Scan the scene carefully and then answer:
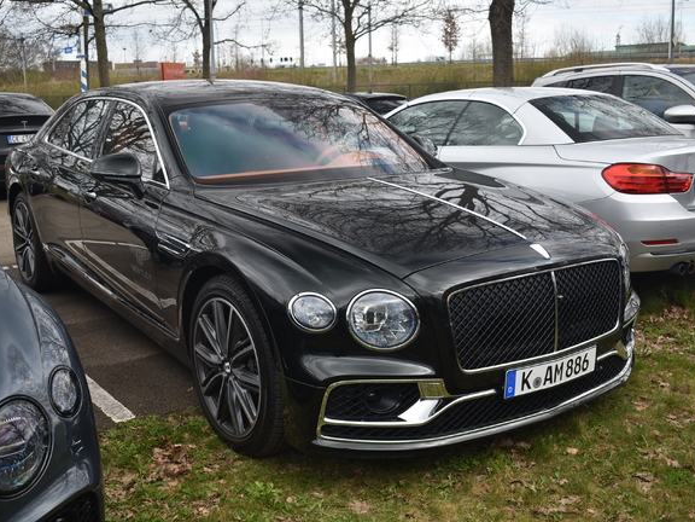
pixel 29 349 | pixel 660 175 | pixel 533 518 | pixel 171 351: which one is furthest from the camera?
pixel 660 175

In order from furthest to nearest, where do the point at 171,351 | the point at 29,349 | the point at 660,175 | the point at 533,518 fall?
the point at 660,175
the point at 171,351
the point at 533,518
the point at 29,349

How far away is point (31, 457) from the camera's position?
6.32 feet

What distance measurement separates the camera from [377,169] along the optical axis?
4283 millimetres

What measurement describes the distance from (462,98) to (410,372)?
4.16 m

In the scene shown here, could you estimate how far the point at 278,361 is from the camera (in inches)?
118

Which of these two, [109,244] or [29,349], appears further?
[109,244]

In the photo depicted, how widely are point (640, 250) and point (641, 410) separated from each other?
1.43 metres

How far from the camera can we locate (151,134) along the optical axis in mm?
4212

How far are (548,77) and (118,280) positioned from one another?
277 inches

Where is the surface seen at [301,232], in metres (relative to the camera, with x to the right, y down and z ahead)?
(-0.19, -0.12, 3.23)

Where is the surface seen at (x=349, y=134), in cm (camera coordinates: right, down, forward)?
(1, -72, 452)

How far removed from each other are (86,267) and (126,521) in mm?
2301

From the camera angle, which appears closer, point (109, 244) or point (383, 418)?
point (383, 418)

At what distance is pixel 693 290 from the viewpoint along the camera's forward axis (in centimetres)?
595

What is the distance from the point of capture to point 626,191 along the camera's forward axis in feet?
16.5

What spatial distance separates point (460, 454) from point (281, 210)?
1.31 meters

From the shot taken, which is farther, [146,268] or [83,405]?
[146,268]

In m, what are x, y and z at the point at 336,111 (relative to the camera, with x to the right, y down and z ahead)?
(-0.07, -0.89, 4.70)

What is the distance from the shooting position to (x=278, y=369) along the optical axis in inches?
118

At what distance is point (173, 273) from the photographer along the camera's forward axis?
3.72 meters

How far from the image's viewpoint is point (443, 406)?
2.96 m

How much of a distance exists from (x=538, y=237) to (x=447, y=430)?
0.91m
